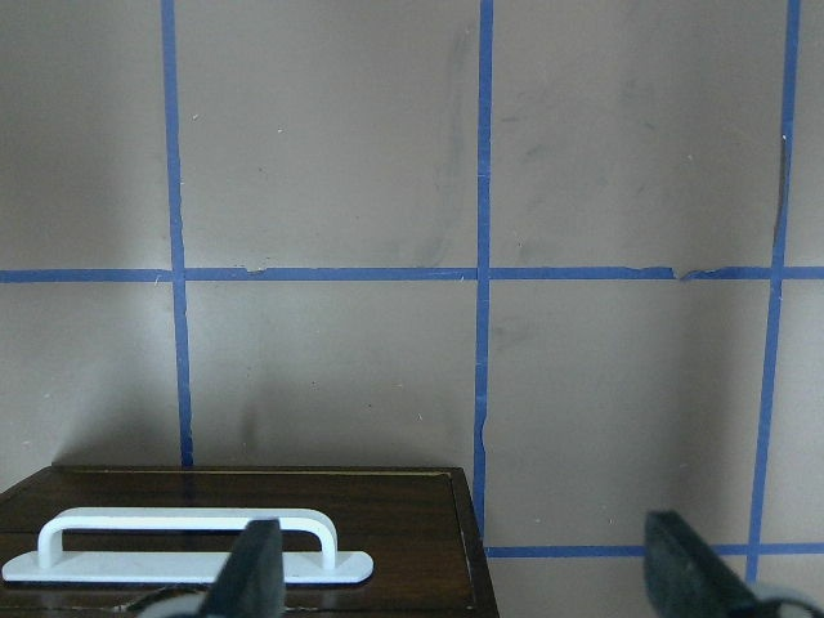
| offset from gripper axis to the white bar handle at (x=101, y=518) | Left by 19.3 centimetres and down by 7.8 centimetres. |
